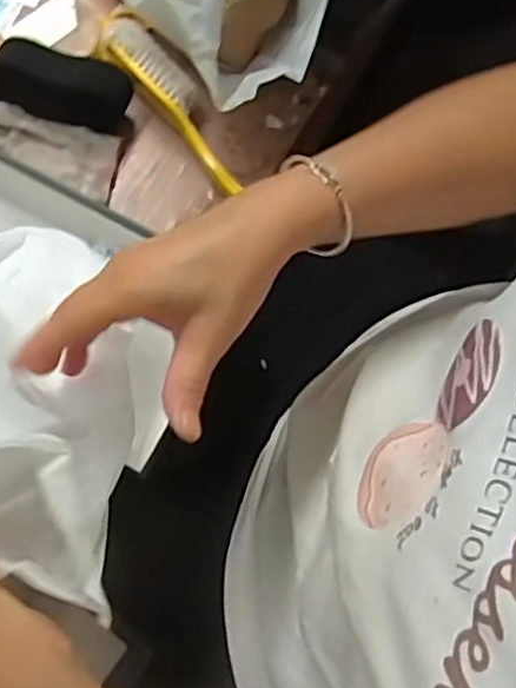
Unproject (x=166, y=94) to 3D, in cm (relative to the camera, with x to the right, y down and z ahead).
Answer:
(-8.1, -21.9, 57.5)

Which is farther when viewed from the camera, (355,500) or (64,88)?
(64,88)

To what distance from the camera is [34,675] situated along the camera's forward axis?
0.988 feet

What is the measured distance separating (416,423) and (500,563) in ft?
0.348

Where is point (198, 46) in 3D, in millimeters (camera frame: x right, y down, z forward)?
(-48, -237, 524)

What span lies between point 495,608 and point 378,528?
0.263ft

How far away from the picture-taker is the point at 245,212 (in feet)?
1.167

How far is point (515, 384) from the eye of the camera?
1.015 feet

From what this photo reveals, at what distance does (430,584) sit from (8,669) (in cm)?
17.6

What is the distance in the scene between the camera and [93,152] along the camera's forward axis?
1.913ft

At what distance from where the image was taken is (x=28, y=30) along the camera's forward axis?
60.7 centimetres

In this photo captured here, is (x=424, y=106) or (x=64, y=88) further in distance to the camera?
(x=64, y=88)

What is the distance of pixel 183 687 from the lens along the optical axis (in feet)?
1.594

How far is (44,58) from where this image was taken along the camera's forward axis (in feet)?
1.753

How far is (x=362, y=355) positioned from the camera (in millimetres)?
459

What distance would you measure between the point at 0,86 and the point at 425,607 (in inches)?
19.81

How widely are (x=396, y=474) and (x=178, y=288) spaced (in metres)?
0.135

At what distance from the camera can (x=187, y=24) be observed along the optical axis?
0.524 metres

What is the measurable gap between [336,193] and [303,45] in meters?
0.240

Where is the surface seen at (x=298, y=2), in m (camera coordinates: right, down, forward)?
(0.031, -0.287, 0.567)
